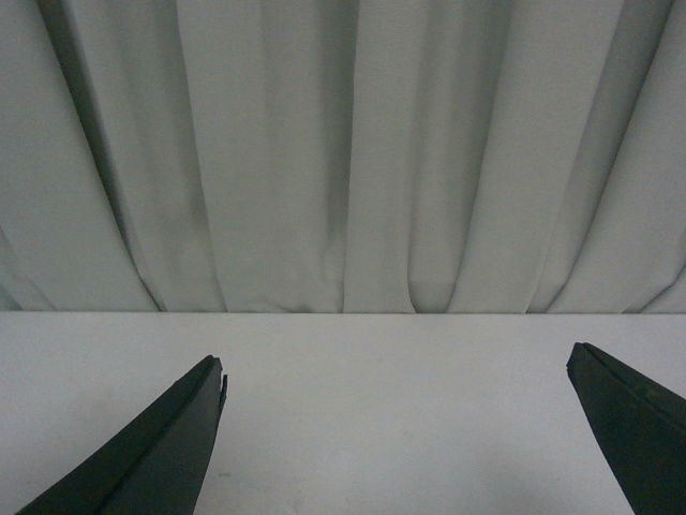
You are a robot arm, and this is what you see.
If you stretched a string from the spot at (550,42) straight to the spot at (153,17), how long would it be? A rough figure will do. 30 cm.
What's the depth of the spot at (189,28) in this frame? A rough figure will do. 32 cm.
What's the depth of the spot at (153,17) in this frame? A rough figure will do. 33 cm.
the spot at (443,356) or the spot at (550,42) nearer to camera The spot at (550,42).
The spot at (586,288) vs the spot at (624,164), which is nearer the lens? The spot at (624,164).
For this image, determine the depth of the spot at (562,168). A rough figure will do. 37 cm.
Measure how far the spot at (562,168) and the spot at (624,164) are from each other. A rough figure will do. 6 cm.
